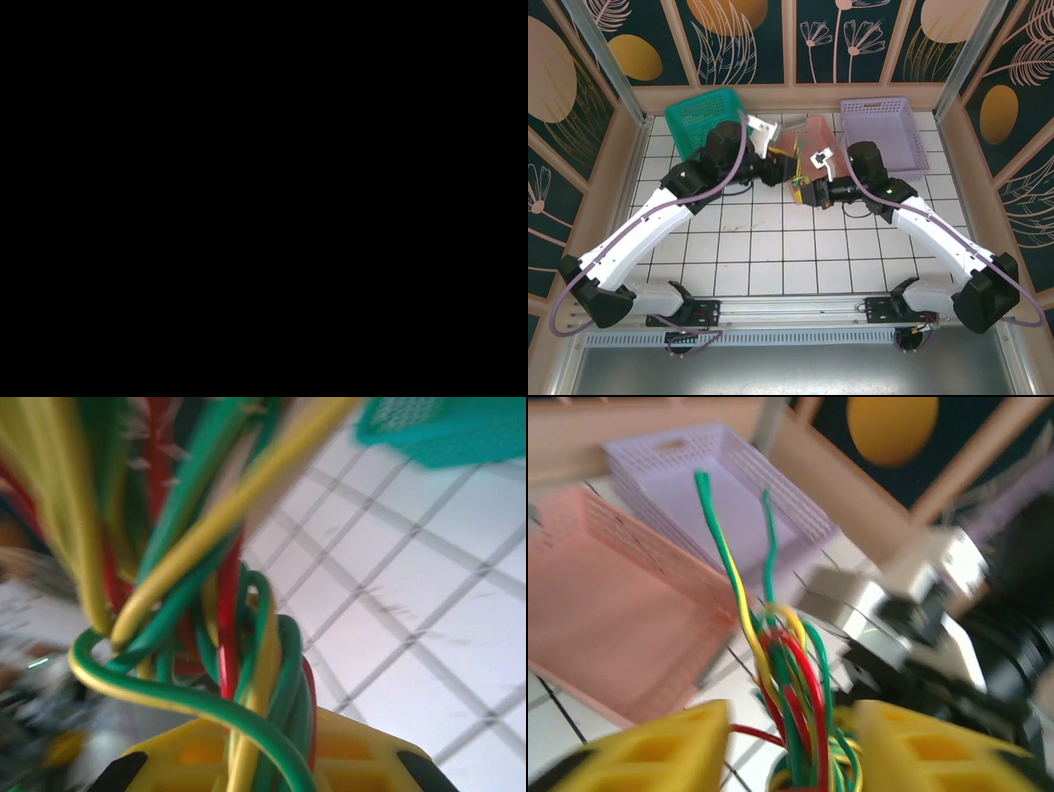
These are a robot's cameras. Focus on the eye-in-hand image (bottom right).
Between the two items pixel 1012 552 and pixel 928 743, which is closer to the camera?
pixel 928 743

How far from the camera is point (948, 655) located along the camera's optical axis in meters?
0.147

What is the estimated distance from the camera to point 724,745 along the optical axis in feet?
0.277

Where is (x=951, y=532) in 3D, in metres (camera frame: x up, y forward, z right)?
(0.023, 0.117, 0.059)

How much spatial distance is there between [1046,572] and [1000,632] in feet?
0.124

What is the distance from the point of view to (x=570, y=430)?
1.647 feet

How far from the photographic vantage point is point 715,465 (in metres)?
0.689

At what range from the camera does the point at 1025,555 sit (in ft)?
0.507

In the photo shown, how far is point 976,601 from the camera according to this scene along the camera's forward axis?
198 mm

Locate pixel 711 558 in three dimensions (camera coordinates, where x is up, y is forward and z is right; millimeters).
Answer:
(52, 451, -109)

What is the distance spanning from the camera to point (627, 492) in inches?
20.28

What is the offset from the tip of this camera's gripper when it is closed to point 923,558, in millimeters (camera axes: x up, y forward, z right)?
(48, 26, 48)

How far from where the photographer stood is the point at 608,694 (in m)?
0.379

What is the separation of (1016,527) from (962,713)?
0.093m

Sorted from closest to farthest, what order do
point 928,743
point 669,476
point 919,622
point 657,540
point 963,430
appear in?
point 928,743, point 919,622, point 657,540, point 963,430, point 669,476

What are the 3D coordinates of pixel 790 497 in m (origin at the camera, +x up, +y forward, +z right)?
(0.192, 0.634, 0.002)

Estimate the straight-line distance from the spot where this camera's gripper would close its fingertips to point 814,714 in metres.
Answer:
0.014

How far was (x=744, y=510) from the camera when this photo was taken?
64.5 centimetres

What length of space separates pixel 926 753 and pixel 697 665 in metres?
0.401

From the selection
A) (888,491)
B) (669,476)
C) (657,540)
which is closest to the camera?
(657,540)

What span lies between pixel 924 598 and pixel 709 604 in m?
0.400

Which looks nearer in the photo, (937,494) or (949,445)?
(949,445)

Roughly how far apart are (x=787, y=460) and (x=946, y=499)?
0.393m

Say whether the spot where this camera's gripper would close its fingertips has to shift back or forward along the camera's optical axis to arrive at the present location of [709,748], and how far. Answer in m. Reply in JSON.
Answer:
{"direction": "back", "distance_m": 0.024}

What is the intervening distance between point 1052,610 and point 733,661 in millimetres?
379

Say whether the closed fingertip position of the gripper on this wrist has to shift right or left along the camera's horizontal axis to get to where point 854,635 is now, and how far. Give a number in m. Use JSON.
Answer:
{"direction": "right", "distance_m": 0.023}

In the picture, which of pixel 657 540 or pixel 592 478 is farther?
pixel 592 478
